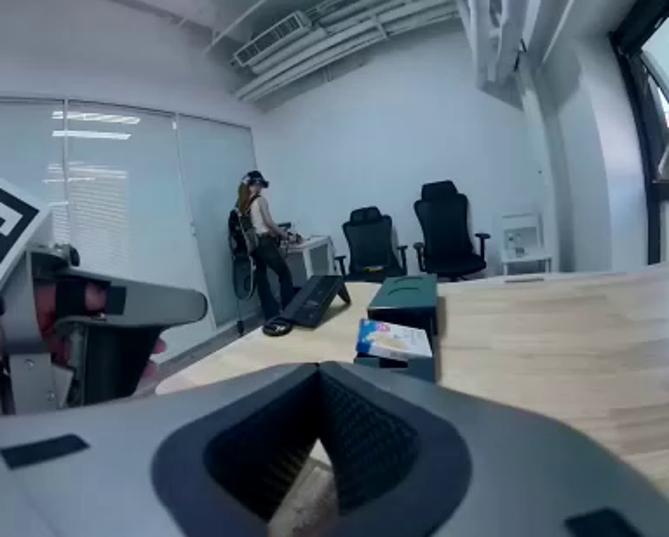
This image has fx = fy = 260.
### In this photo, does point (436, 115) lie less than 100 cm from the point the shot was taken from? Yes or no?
no

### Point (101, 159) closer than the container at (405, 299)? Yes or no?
no

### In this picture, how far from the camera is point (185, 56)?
Maybe 2.193 m.

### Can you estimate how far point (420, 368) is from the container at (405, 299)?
Close to 0.206 m.

